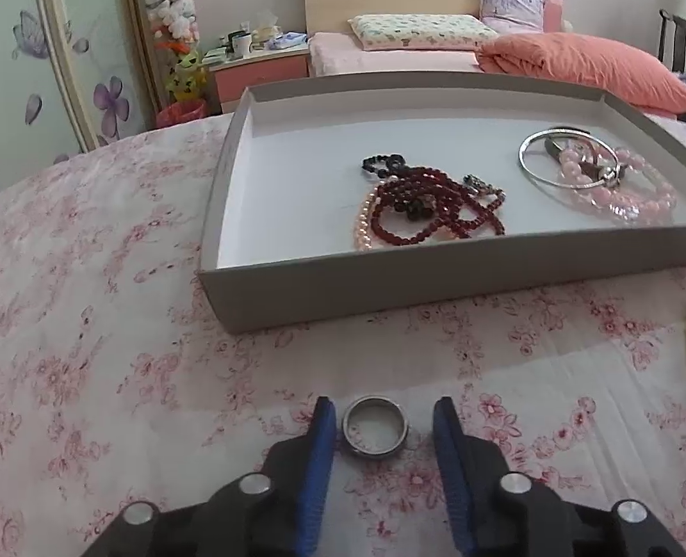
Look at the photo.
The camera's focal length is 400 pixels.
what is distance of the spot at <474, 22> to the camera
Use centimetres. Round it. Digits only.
159
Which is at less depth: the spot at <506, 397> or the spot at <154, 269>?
spot at <506, 397>
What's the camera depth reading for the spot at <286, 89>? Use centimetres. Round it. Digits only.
28
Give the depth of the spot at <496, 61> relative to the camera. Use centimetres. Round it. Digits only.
125
